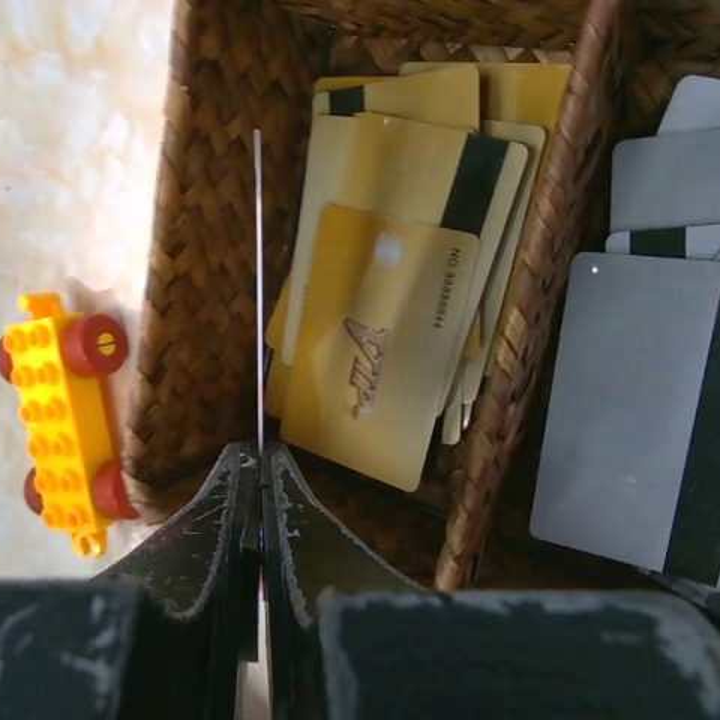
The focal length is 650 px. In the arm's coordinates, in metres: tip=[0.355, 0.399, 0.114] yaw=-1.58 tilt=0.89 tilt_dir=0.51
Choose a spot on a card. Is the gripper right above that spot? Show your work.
Card: at (684, 329)
Spot straight below the gripper: (382, 401)
Offset right in the image ≈ 0.084 m
Offset up in the image ≈ 0.029 m
Image right, in the arm's axes = (cos(yaw), sin(yaw)) = (cos(-1.58), sin(-1.58)) = (-0.009, -1.000)
Image up, in the arm's axes = (-sin(yaw), cos(yaw)) = (1.000, -0.009)
Move = offset right × image right + offset up × image up = 0.084 × (-0.009, -1.000) + 0.029 × (1.000, -0.009) = (0.028, -0.084) m
Goal = tip + move = (0.355, 0.399) + (0.028, -0.084) = (0.383, 0.315) m
Distance to move = √(0.028² + (-0.084)²) = 0.089 m
Lined up (within 0.02 m)? 0.089 ≥ 0.02, so no
